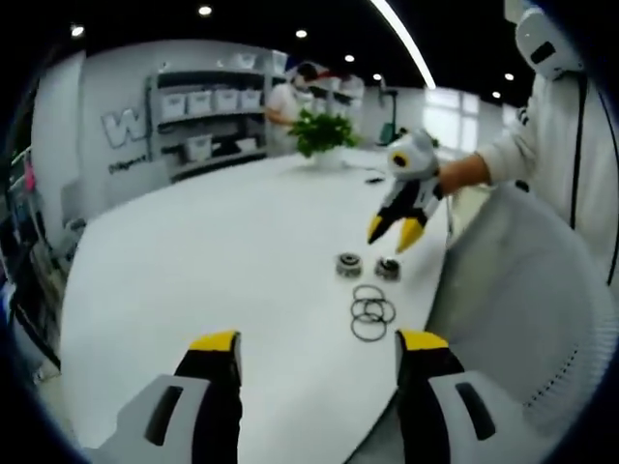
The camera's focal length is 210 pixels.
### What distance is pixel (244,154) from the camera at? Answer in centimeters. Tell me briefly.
The depth at pixel (244,154) is 231.5 centimetres.

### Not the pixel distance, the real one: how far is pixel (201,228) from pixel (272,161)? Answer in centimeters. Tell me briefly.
Pixel (201,228) and pixel (272,161) sit about 95.8 centimetres from each other.

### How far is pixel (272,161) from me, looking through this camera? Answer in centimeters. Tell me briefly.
Pixel (272,161) appears at a camera distance of 127.7 centimetres.

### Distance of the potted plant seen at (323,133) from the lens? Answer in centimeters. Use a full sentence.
The z-distance from the camera to the potted plant seen at (323,133) is 84.6 centimetres.

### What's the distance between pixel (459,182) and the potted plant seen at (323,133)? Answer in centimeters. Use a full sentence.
The actual distance between pixel (459,182) and the potted plant seen at (323,133) is close to 69.2 centimetres.

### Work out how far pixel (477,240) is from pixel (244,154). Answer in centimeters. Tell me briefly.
distance from pixel (477,240) to pixel (244,154) is roughly 255.9 centimetres

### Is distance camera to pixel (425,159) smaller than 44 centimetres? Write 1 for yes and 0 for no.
1

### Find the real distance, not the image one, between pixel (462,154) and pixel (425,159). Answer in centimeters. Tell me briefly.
Pixel (462,154) and pixel (425,159) are 516.1 centimetres apart.

